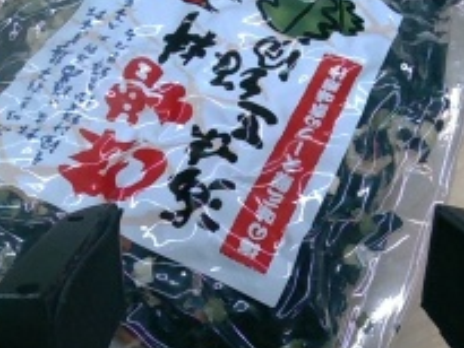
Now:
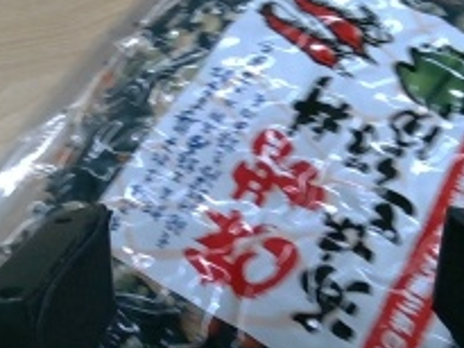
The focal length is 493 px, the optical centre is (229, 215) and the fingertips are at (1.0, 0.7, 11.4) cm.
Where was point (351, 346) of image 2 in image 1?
[216, 236]
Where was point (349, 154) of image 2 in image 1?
[216, 75]
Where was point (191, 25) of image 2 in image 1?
out of view
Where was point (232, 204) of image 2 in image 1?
[104, 123]
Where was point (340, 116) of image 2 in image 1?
[208, 44]
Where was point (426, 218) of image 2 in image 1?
[285, 124]
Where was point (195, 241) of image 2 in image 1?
[68, 158]
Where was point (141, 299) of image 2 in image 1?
[14, 210]
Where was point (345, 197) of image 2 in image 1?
[211, 111]
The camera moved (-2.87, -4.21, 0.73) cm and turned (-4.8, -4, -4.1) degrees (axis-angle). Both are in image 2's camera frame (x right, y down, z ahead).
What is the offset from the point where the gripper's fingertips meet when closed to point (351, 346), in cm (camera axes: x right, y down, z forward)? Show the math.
Match in image 1: (216, 236)
Lens distortion: small
Corrected for the turn = (216, 236) rotated by (4.8, 4, 4.1) degrees = (250, 195)
Disparity in y = 195 - 346 = -151 px
Pixels from centre = 195 - 215 = -20 px
Depth = (focal length · move down - pixels from centre · move ahead) / disparity = (493 · (-4.21) - (-20) · 0.73) / (-151) = (-2075.53 - (-14.6)) / (-151) = -2060.93 / (-151) = 13.6 cm
Right of the camera = (x - centre x) · depth / focal length = (351 - 229) · 13.6 / 493 = 3.4 cm
Down from the camera = (y - centre y) · depth / focal length = (346 - 215) · 13.6 / 493 = 3.6 cm
Offset = (right, down, depth) - fingertips = (3.4, 3.6, 13.6) - (1.0, 0.7, 11.4) = (2.4, 2.9, 2.2) cm
Is that point where the fingertips would close? no
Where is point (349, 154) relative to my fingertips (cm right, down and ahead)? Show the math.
Match in image 1: (216, 75)
Lens distortion: small
Corrected for the turn = (216, 75) rotated by (4.8, 4, 4.1) degrees = (262, 30)
Disparity in y = 30 - 154 = -124 px
Pixels from centre = 30 - 215 = -185 px
Depth = (focal length · move down - pixels from centre · move ahead) / disparity = (493 · (-4.21) - (-185) · 0.73) / (-124) = (-2075.53 - (-135.05)) / (-124) = -1940.48 / (-124) = 15.6 cm
Right of the camera = (x - centre x) · depth / focal length = (349 - 229) · 15.6 / 493 = 3.8 cm
Down from the camera = (y - centre y) · depth / focal length = (154 - 215) · 15.6 / 493 = -1.9 cm
Offset = (right, down, depth) - fingertips = (3.8, -1.9, 15.6) - (1.0, 0.7, 11.4) = (2.8, -2.6, 4.2) cm
Is that point where the fingertips would close? no
